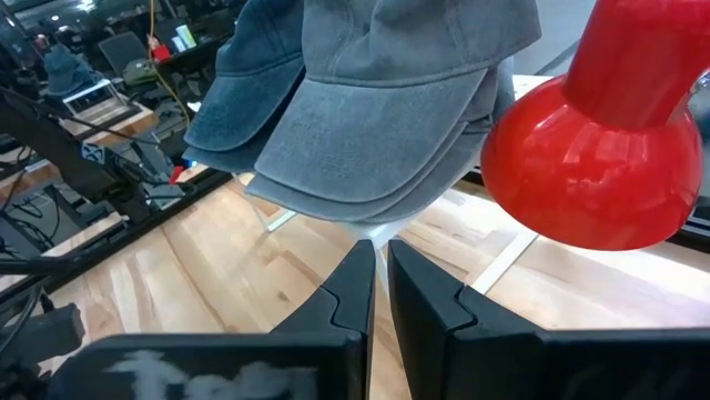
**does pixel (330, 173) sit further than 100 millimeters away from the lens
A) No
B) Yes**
B

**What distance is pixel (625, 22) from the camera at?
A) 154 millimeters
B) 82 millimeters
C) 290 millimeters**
A

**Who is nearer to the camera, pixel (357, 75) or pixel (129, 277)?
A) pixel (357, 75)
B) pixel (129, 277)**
A

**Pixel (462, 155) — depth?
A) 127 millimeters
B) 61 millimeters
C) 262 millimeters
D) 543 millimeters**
C

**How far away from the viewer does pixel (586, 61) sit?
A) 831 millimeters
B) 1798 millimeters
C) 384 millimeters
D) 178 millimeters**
D

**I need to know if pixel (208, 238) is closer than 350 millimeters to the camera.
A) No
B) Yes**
A

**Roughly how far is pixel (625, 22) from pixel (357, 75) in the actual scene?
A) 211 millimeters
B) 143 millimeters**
B

